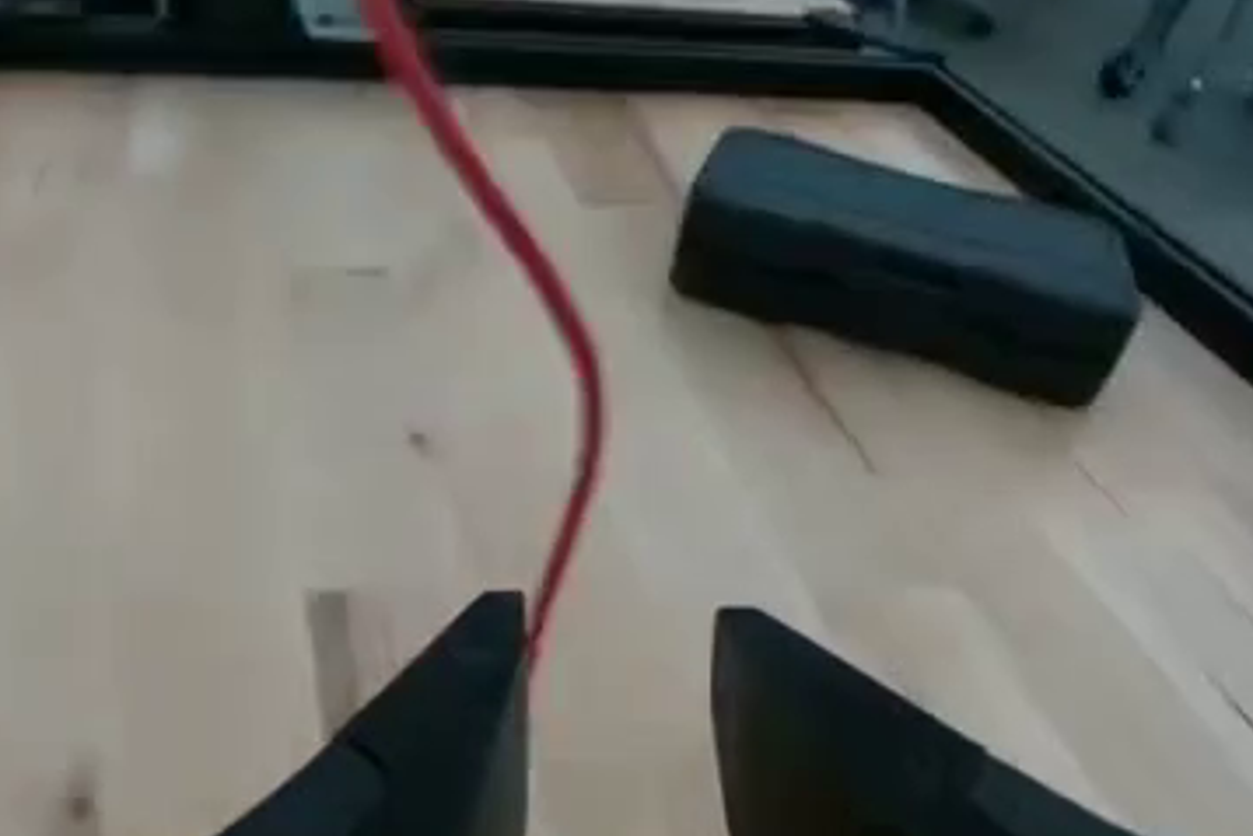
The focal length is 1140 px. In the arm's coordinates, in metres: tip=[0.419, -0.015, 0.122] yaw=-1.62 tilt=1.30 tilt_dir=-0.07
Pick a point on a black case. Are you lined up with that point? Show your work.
Black case: at (971, 278)
Going straight down, the gripper lands: below the image
Error right in the image ≈ 0.150 m
Error up in the image ≈ 0.269 m
Image right, in the arm's axes = (cos(yaw), sin(yaw)) = (cos(-1.62), sin(-1.62)) = (-0.049, -0.999)
Image up, in the arm's axes = (-sin(yaw), cos(yaw)) = (0.999, -0.049)
Move = error right * image right + error up * image up = 0.150 * (-0.049, -0.999) + 0.269 * (0.999, -0.049) = (0.261, -0.163) m
New position = tip + move = (0.419, -0.015) + (0.261, -0.163) = (0.680, -0.178) m
Distance to move = sqrt(0.261^2 + (-0.163)^2) = 0.308 m
Lined up (within 0.02 m)? 0.308 >= 0.02, so no
